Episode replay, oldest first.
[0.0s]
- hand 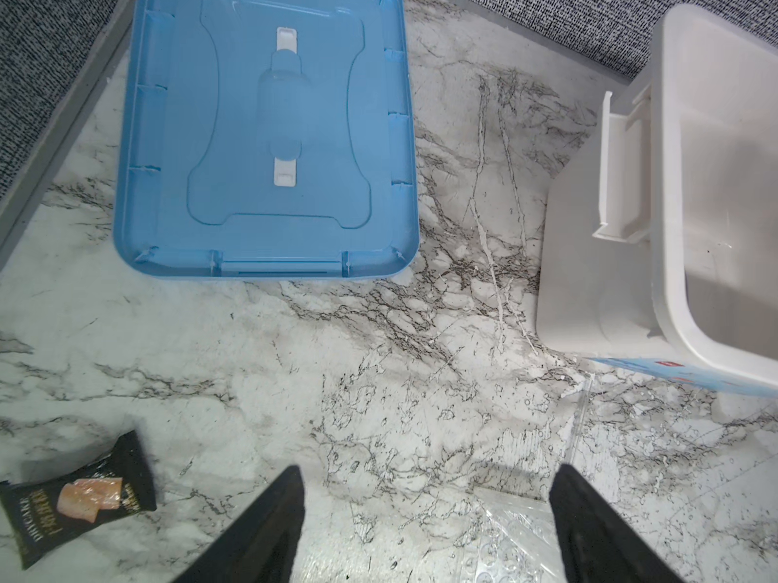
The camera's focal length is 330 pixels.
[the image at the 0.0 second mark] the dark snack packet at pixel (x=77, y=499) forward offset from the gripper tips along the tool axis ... 75mm
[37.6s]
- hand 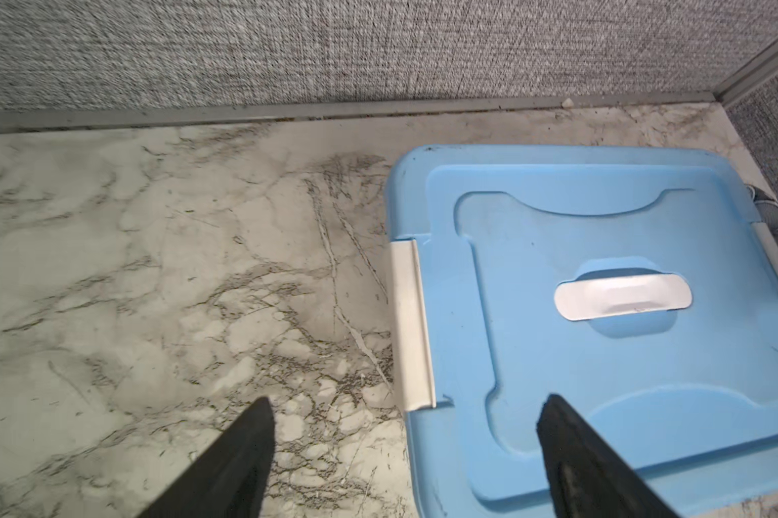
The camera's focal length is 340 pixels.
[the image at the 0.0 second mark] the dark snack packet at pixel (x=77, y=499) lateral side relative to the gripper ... left
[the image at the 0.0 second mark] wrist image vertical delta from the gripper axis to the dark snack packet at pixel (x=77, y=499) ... down: 114mm
